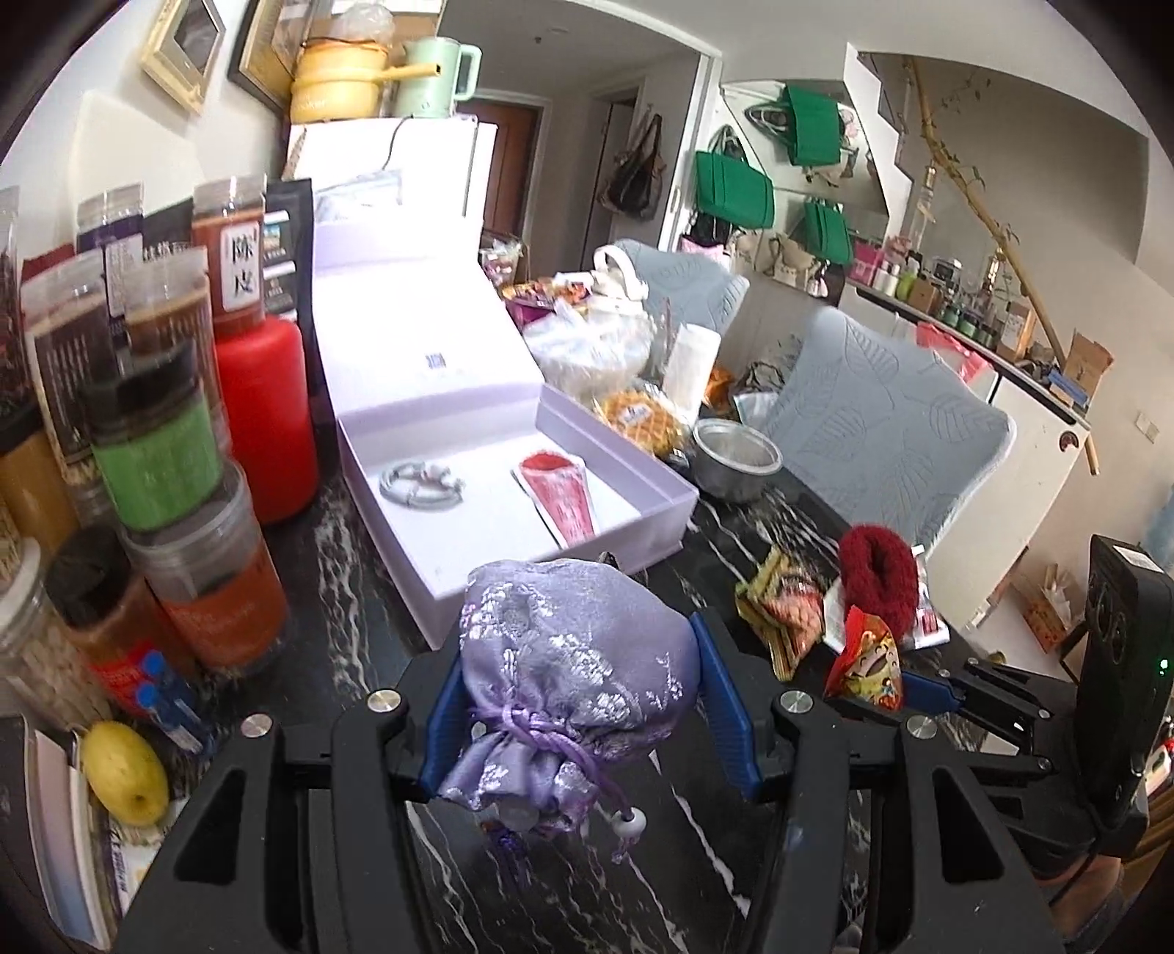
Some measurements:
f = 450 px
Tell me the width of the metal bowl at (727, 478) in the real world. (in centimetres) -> 8.3 centimetres
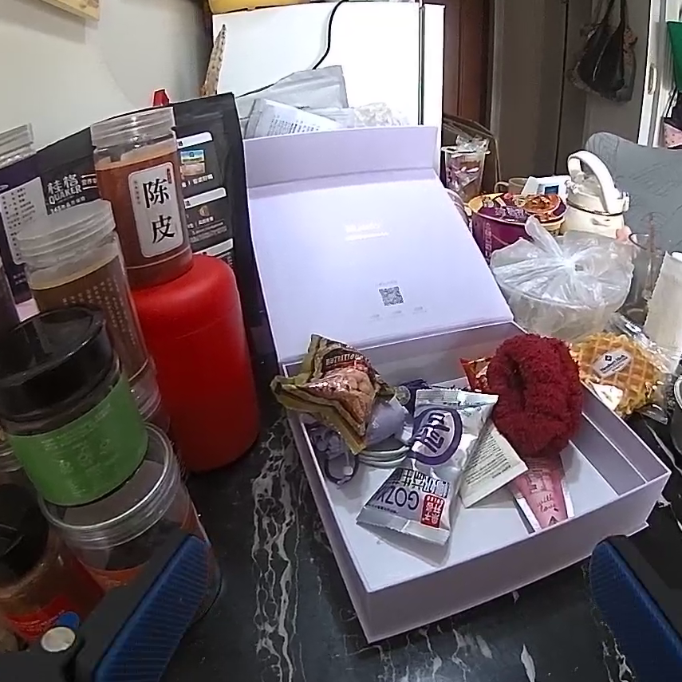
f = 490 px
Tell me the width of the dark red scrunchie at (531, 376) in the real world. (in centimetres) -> 6.4 centimetres
